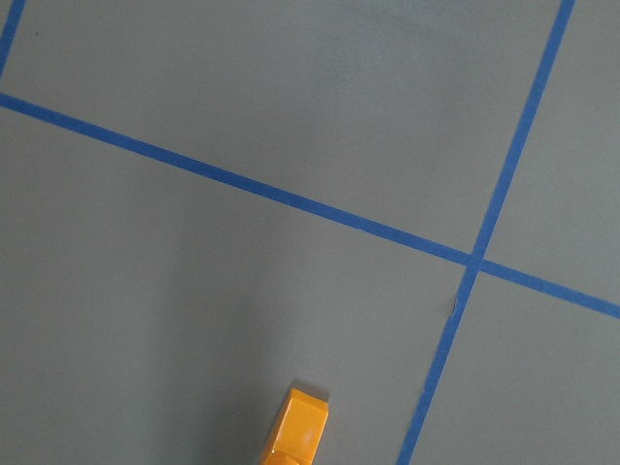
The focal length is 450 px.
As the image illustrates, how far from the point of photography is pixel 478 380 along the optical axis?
353mm

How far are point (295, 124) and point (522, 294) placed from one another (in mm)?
222

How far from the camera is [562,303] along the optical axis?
1.155ft

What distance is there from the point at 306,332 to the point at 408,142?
168 mm

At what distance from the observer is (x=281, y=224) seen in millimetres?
348

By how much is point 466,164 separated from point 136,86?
0.859 ft

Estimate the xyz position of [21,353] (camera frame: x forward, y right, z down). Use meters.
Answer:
(0.350, -0.227, 0.096)

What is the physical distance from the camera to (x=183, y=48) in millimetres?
343

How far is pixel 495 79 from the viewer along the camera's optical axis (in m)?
0.35

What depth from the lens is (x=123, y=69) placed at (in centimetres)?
34.4

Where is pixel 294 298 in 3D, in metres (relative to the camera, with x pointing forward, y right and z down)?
(0.350, -0.013, 0.053)

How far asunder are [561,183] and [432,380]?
0.603 ft

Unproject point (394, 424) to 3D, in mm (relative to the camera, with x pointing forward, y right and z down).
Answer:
(354, 66, 153)

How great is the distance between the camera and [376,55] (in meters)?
0.34

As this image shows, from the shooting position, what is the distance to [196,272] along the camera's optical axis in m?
0.35

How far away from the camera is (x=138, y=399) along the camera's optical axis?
352mm

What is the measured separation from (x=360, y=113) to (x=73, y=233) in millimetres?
242

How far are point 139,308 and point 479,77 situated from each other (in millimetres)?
318
